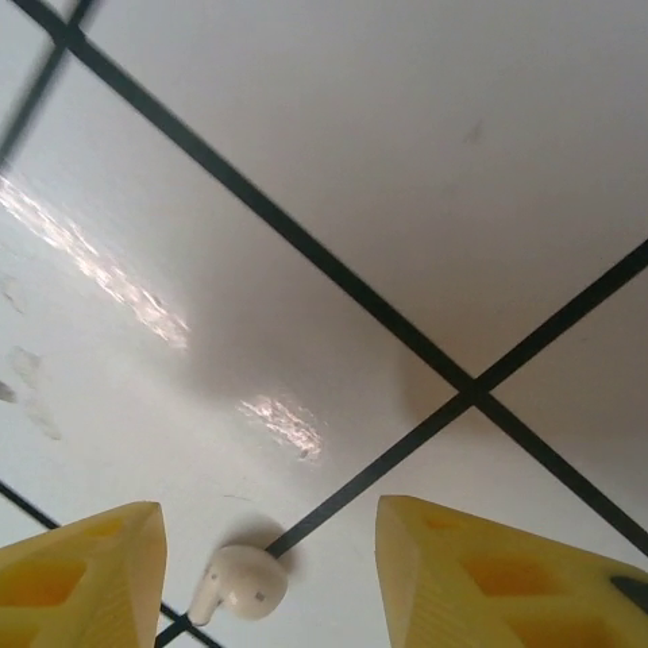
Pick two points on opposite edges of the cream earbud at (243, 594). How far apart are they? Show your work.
Physical size ≈ 1.9 cm
Opposite edges: (203, 575), (274, 610)
Size in pixels = √((274 - 203)² + (610 - 575)²) = 79 px
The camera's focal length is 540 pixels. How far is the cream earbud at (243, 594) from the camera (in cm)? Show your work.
Distance = focal length × physical size / size in pixels = 540 × 1.9 / 79 = 13.0 cm
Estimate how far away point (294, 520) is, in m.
0.124
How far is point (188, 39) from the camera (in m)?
0.089
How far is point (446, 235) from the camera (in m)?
0.094
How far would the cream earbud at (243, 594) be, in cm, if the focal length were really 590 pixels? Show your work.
Distance = focal length × physical size / size in pixels = 590 × 1.9 / 79 = 14.2 cm
